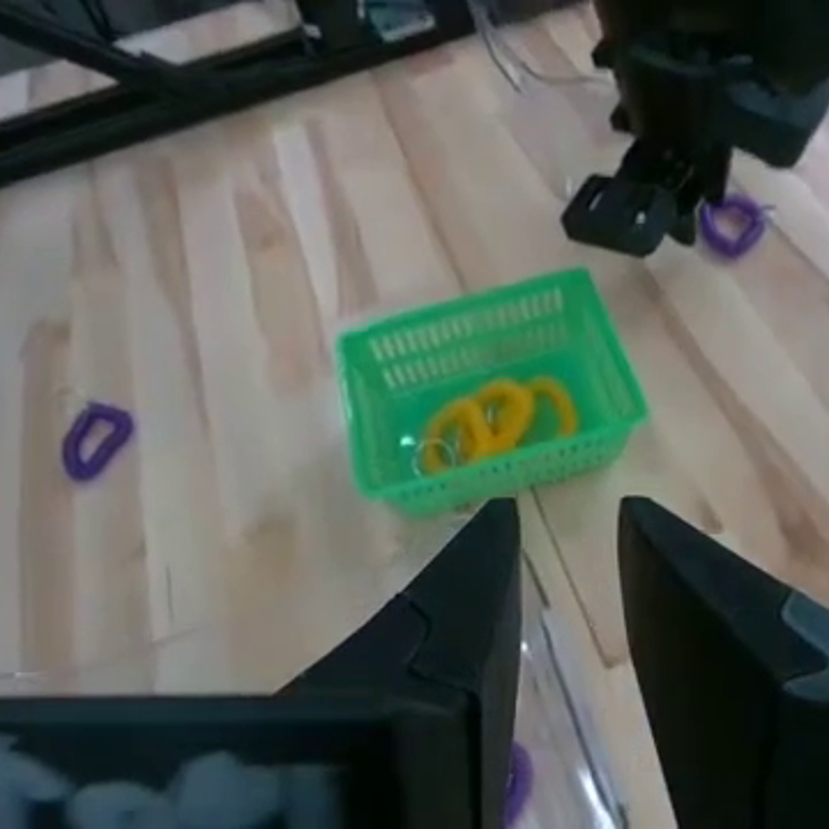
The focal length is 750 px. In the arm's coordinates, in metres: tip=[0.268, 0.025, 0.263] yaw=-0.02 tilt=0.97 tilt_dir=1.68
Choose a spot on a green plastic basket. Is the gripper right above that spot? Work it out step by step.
Green plastic basket: pixel (528, 330)
Spot straight below the gripper: (645, 792)
Gap right in the picture ~ -0.047 m
Gap up in the picture ~ 0.252 m
Picture right, in the arm's axes = (cos(yaw), sin(yaw)) = (cos(-0.02), sin(-0.02)) = (1.000, -0.020)
Picture up, in the arm's axes = (-sin(yaw), cos(yaw)) = (0.020, 1.000)
Move = gap right * picture right + gap up * picture up = -0.047 * (1.000, -0.020) + 0.252 * (0.020, 1.000) = (-0.042, 0.253) m
Target = tip + move = (0.268, 0.025) + (-0.042, 0.253) = (0.226, 0.278) m
Distance to move = sqrt((-0.042)**2 + 0.253**2) = 0.256 m
Lined up (within 0.02 m)? 0.256 >= 0.02, so no
